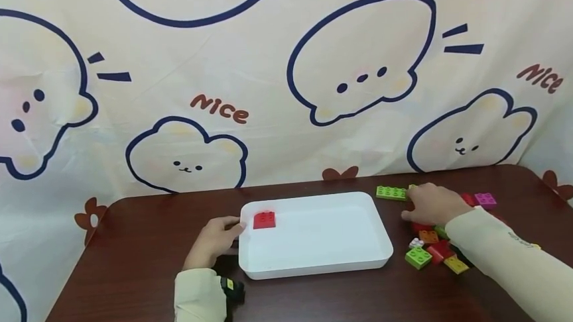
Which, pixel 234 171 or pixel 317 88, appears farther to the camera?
pixel 234 171

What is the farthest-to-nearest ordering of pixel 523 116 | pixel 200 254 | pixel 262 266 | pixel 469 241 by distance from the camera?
pixel 523 116 → pixel 262 266 → pixel 200 254 → pixel 469 241

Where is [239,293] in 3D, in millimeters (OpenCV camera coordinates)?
(-78, 243, 504)

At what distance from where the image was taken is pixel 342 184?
2.494 ft

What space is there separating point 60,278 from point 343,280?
19.36 inches

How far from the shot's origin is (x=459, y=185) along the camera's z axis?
725 mm

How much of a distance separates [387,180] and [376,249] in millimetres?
264

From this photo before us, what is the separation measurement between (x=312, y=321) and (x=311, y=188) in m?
0.350

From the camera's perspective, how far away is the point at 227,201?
0.708m

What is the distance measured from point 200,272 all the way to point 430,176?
0.588 meters

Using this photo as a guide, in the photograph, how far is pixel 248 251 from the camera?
584mm

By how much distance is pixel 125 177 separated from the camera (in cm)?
69.0

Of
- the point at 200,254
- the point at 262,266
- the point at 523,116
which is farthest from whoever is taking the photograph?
the point at 523,116

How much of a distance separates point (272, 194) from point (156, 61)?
0.372 m

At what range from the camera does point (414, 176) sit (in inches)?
30.05

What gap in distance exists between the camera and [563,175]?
645 millimetres

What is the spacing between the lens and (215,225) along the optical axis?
0.544m

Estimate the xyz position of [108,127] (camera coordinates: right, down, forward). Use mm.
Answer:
(-342, -71, 619)

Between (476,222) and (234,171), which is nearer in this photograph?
(476,222)

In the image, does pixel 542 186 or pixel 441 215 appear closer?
pixel 441 215

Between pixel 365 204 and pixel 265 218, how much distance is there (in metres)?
0.202

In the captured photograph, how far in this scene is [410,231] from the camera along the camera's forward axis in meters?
0.606

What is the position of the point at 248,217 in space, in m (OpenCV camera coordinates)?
(-0.079, 0.130, 0.644)
